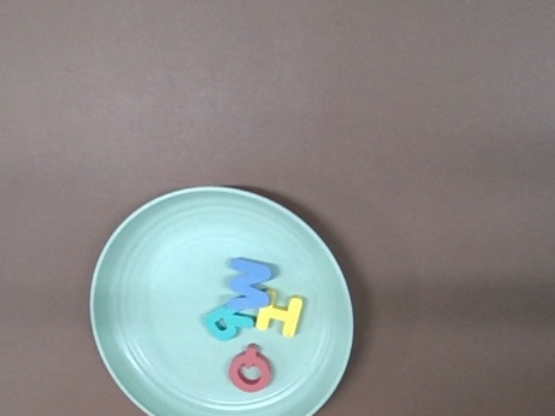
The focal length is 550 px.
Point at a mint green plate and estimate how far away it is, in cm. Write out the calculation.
Position in the image: (163, 276)
Opposite edges: (91, 315), (352, 315)
Size in pixels = 352 − 91 = 261 px
Real size ≈ 19.7 cm
Distance from the camera = focal length × real size / size in pixels = 550 × 19.7 / 261 = 41.5 cm
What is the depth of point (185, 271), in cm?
42.6
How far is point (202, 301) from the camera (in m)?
0.429
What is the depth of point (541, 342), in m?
0.378
